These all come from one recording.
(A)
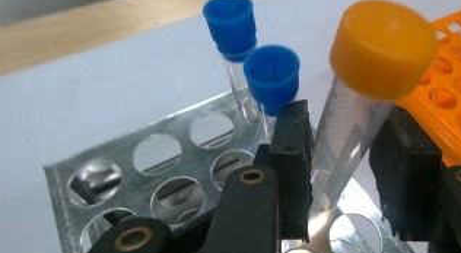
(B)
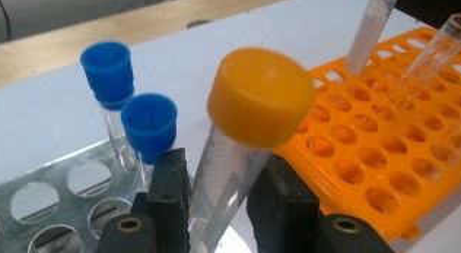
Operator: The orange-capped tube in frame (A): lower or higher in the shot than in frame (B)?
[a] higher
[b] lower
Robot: a
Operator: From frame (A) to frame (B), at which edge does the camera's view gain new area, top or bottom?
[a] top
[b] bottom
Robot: a
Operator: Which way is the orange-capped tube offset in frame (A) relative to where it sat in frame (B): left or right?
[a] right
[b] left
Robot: a
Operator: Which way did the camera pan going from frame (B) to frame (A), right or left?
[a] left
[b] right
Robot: a
